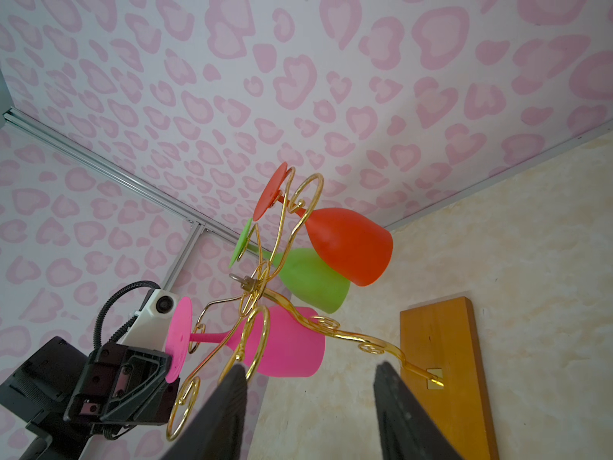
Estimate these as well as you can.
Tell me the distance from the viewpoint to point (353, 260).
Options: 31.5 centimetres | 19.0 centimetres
31.5 centimetres

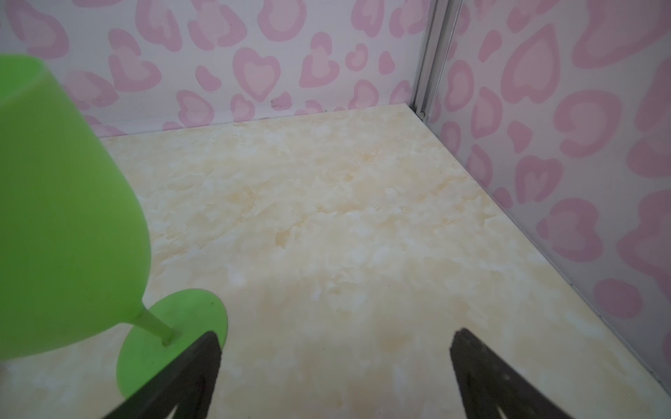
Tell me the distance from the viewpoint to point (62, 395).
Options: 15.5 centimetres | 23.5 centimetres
15.5 centimetres

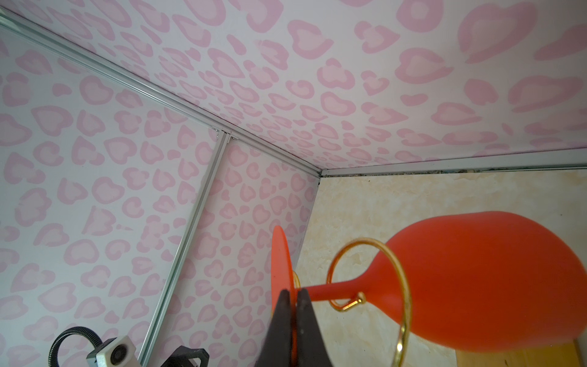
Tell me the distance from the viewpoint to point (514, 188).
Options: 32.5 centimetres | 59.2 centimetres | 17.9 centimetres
32.5 centimetres

